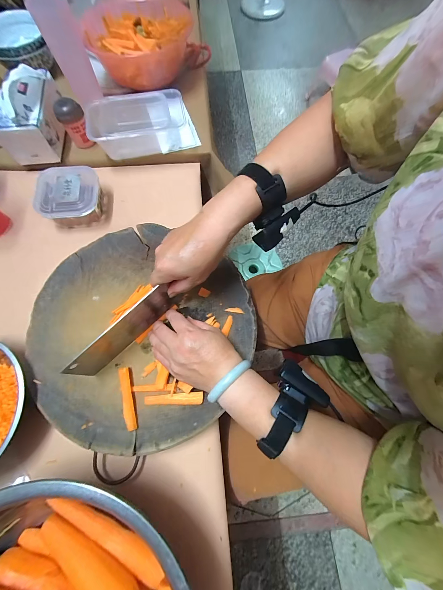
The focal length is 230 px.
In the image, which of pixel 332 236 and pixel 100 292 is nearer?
pixel 100 292

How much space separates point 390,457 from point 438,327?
13.7cm

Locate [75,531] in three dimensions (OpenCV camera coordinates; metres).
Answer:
(-0.181, 0.294, 0.287)

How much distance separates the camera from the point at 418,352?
0.194 metres

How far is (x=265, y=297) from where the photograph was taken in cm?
47.7

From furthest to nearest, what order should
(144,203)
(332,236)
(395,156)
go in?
(332,236)
(144,203)
(395,156)

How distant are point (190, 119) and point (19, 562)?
2.645 ft

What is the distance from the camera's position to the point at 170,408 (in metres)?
0.334

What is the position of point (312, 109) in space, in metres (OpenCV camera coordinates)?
(0.110, -0.224, 0.280)

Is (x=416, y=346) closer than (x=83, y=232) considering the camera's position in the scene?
Yes

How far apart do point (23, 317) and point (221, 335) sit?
36.6cm

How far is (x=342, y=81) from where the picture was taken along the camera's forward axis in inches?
9.50

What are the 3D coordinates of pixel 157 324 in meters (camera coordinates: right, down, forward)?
(-0.094, 0.043, 0.337)

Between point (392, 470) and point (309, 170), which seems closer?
point (392, 470)

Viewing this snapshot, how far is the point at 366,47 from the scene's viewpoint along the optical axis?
0.780ft

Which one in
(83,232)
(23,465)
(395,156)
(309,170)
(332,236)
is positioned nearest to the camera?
(395,156)

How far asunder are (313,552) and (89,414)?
3.359ft

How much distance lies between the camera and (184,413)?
1.084 feet

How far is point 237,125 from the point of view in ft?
5.449

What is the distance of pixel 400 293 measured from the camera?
0.695 feet

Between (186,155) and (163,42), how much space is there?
0.868 ft

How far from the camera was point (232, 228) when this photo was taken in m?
0.273

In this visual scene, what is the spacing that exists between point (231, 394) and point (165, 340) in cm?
11.1
